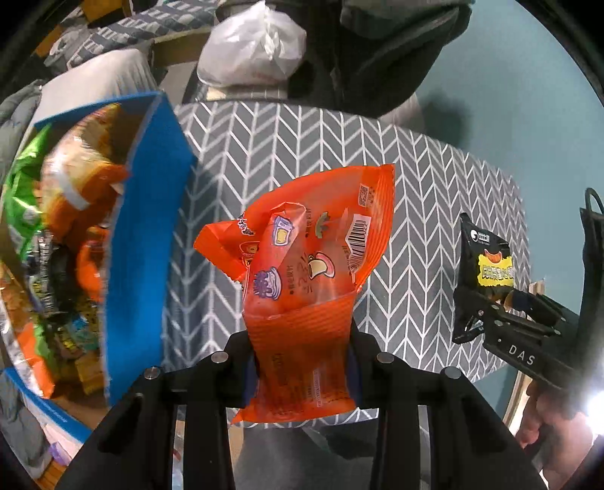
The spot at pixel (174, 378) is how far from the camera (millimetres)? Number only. 68
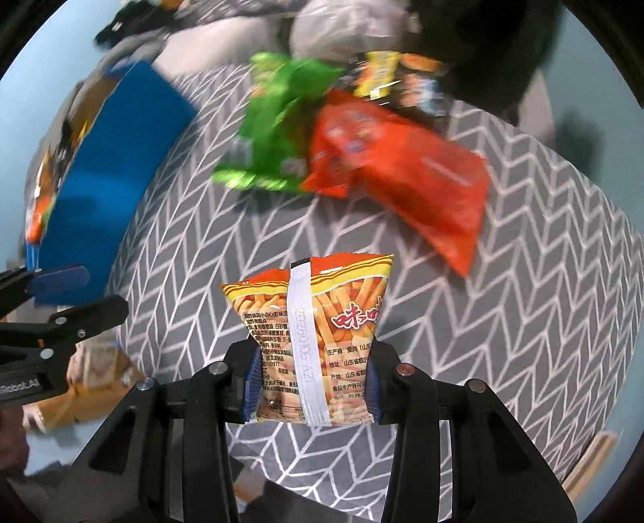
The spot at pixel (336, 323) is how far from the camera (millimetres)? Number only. 89
